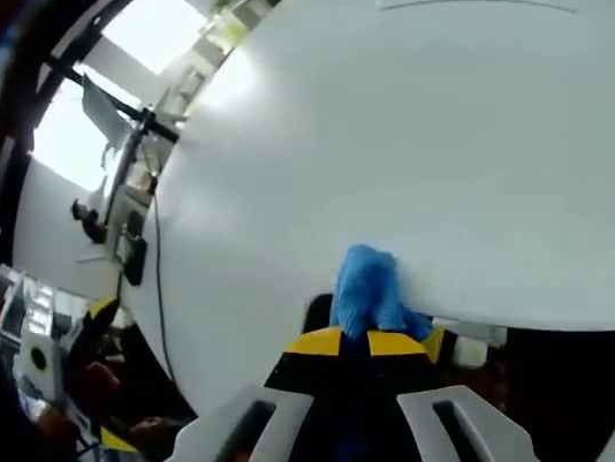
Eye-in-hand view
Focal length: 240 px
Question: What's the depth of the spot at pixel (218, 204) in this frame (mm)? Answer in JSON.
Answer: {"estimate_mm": 273}

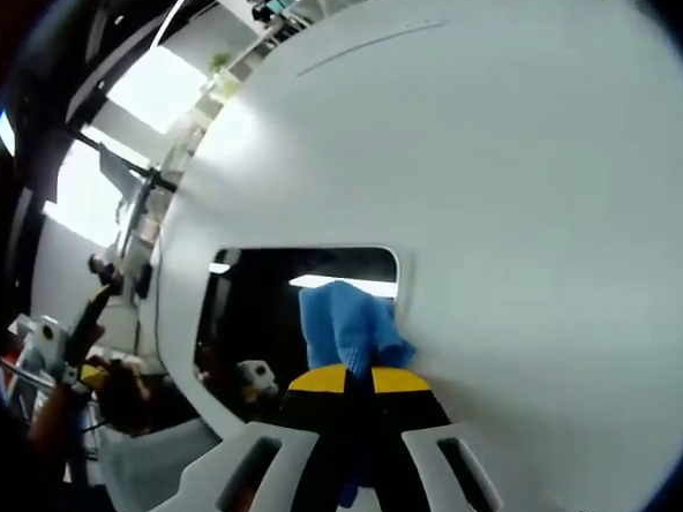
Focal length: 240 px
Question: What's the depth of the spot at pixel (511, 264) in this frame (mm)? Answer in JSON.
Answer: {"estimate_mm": 106}

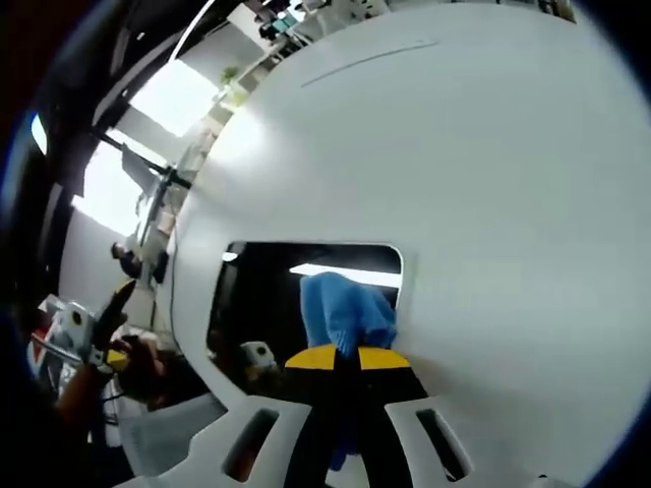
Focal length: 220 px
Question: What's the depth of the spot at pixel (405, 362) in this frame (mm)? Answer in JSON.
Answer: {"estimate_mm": 84}

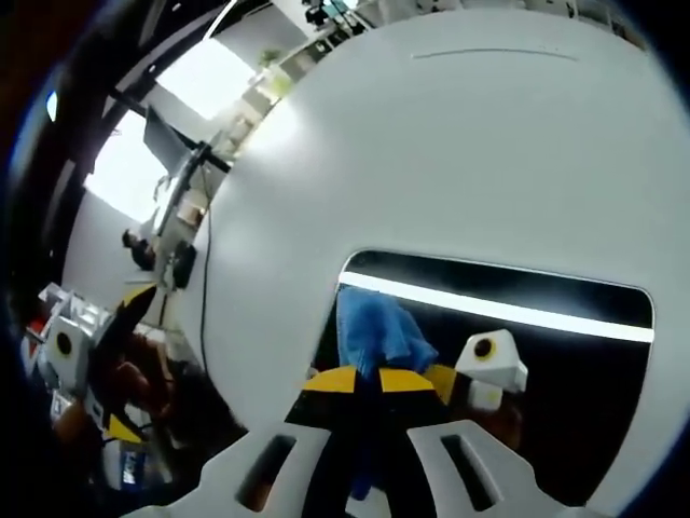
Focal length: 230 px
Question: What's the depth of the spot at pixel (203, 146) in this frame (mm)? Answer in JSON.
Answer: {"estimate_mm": 564}

